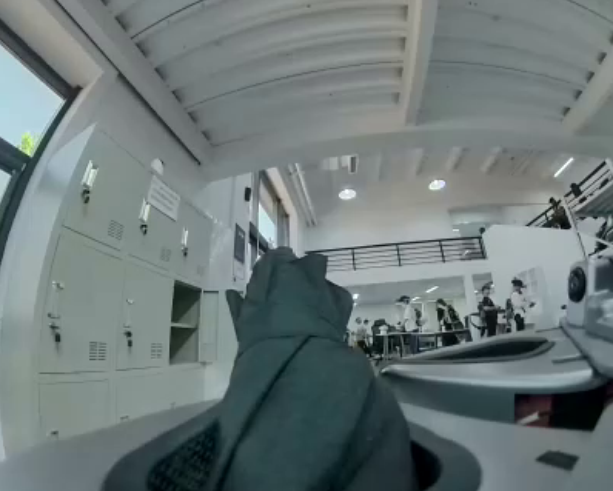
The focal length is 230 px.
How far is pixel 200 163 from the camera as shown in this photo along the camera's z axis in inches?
81.47

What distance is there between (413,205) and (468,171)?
1985 millimetres

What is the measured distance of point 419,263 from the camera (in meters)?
6.304

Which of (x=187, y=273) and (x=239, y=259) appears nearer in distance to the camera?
(x=187, y=273)

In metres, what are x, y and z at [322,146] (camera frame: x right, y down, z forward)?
(0.140, -0.837, 1.930)

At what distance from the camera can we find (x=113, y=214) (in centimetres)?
70.7

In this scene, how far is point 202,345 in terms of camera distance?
43.97 inches

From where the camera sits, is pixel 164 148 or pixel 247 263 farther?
pixel 247 263

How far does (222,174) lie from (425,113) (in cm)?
188.9

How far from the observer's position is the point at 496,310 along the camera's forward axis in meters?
4.599

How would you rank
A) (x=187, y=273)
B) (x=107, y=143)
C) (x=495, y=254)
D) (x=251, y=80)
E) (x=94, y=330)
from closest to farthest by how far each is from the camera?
(x=94, y=330) < (x=107, y=143) < (x=187, y=273) < (x=251, y=80) < (x=495, y=254)

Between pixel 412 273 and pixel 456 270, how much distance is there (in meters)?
1.292

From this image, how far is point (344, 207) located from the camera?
282.81 inches

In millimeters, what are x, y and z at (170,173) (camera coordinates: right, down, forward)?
(-1054, -595, 1647)

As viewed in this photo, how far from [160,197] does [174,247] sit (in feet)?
0.806

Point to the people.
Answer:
(447, 323)

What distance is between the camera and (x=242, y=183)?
10.170 ft

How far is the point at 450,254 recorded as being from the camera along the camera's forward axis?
6.358 meters
